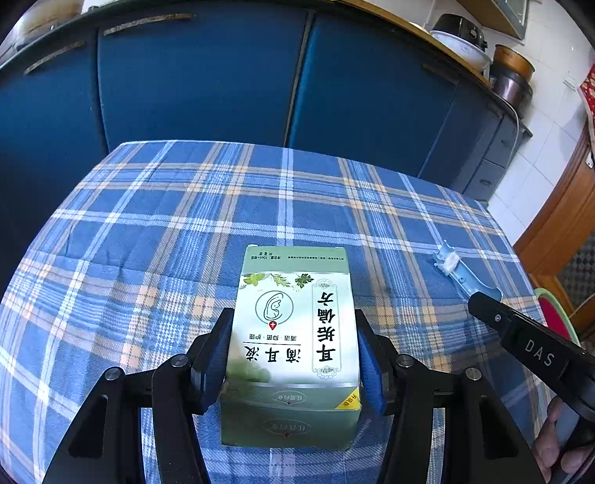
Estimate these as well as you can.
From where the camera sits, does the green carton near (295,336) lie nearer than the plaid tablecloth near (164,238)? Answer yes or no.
yes
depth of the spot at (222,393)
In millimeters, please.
About 77 millimeters from the camera.
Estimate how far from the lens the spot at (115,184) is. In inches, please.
That's 7.5 inches.
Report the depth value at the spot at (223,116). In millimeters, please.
Roughly 395 millimeters from the viewpoint.
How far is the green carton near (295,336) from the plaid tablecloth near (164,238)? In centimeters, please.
About 12.1 centimeters, straight-line.
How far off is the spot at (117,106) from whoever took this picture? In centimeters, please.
Depth: 28.7 centimeters.
